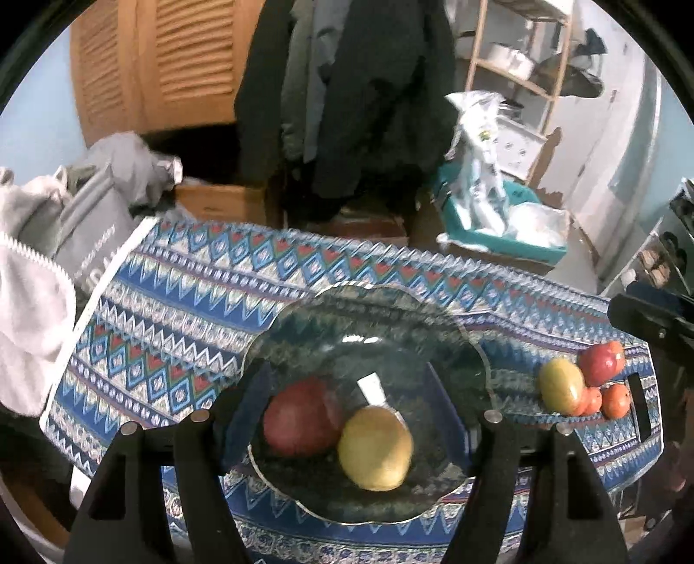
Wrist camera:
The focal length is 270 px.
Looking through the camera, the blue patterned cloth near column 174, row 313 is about 11.5 inches away.
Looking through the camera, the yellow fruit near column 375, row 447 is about 7.1 inches away.
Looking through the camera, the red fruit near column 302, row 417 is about 7.6 inches away.
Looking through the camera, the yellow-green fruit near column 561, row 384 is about 9.0 inches away.
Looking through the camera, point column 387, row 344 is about 11.7 inches away.
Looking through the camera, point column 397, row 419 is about 8.4 inches away.
